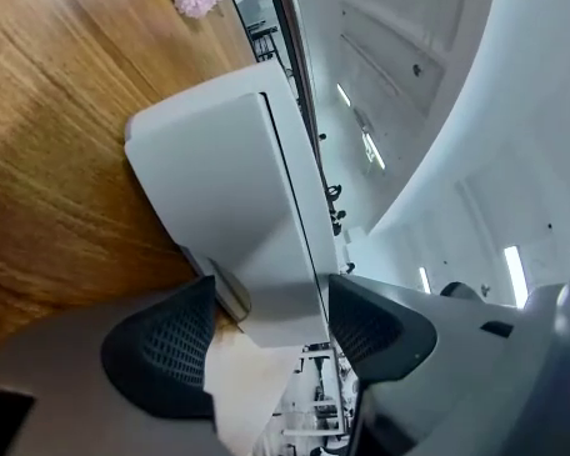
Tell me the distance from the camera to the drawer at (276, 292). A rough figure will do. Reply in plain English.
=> Measured from the camera, the drawer at (276, 292) is 10 cm away.
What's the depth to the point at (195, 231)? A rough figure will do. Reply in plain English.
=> The point at (195, 231) appears at a camera distance of 9 cm.
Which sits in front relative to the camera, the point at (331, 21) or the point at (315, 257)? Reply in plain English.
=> Of the point at (331, 21) and the point at (315, 257), the lower depth value goes to the point at (315, 257).
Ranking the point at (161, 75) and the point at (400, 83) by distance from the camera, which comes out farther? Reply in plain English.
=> Of the point at (161, 75) and the point at (400, 83), the more remote from the camera is the point at (400, 83).
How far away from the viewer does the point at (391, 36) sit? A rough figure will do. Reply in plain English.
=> The point at (391, 36) sits 213 cm from the camera.
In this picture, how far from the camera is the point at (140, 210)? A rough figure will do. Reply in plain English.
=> The camera sees the point at (140, 210) at a depth of 9 cm.
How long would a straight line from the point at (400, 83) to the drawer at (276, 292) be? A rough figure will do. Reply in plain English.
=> The distance from the point at (400, 83) to the drawer at (276, 292) is 430 cm.
